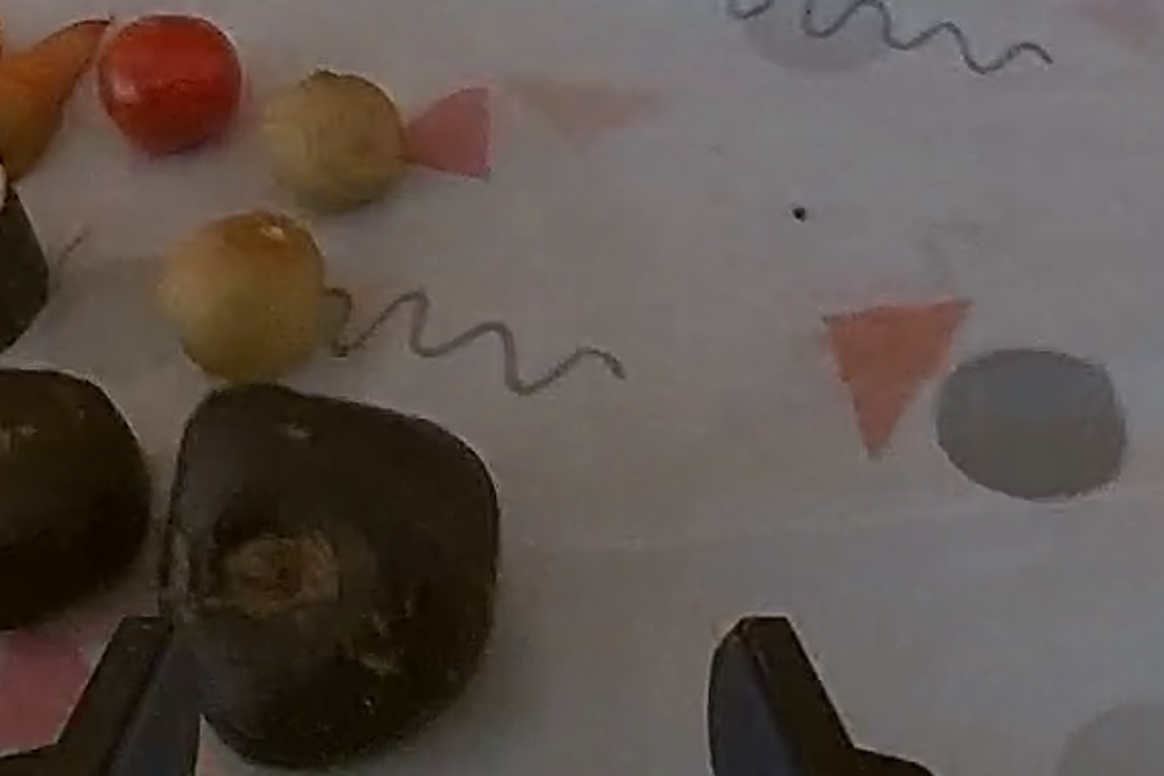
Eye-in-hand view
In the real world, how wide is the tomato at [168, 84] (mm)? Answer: Maybe 31 mm.
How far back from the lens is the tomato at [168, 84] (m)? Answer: It's about 0.239 m away.
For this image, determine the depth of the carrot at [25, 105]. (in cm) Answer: About 25.1 cm from the camera.
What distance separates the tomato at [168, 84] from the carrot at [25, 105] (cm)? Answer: It's about 3.6 cm.
